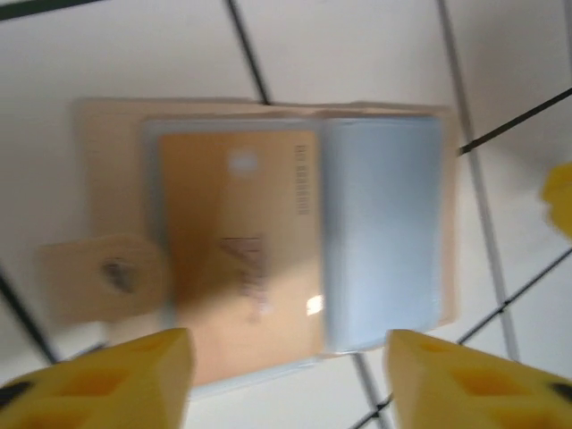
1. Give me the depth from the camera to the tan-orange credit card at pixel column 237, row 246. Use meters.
0.124 m
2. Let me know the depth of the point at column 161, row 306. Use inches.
4.6 in
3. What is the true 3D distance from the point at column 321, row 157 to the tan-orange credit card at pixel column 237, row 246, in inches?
1.8 in
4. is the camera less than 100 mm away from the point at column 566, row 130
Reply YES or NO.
NO
